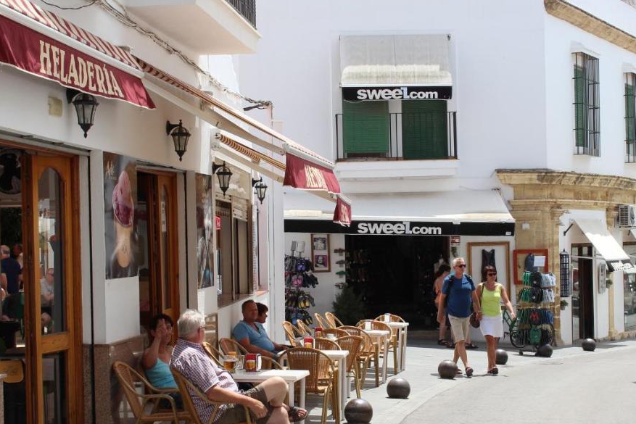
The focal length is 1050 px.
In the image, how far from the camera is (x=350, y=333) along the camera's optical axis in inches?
561

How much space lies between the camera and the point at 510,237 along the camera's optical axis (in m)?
24.0

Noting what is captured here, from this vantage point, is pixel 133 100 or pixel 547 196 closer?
pixel 133 100

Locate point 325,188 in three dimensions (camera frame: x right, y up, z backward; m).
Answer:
(0.08, 0.27, -12.04)

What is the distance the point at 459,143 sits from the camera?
24673mm

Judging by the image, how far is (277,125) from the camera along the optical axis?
17.7 m

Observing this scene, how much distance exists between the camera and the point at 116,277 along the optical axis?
9.32m

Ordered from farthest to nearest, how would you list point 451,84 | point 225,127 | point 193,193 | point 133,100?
point 451,84
point 193,193
point 225,127
point 133,100

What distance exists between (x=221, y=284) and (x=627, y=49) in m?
18.2

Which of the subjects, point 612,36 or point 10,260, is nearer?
point 10,260

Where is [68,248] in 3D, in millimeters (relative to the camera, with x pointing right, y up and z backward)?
(-2101, -313, -8894)

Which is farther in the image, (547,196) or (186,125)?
(547,196)

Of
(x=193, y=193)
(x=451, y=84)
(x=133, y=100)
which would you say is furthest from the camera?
(x=451, y=84)

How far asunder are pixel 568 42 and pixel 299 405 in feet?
58.5

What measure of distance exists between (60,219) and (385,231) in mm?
14475

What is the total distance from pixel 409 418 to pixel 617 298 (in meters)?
16.9

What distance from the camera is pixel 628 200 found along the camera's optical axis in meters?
29.1

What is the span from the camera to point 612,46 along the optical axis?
28087 mm

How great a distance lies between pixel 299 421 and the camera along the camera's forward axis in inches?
371

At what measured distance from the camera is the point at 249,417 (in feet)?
27.7

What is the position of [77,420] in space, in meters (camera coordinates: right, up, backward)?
(-2.03, -1.77, -8.89)

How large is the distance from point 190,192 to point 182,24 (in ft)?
6.58

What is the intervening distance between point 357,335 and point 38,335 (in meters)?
6.14
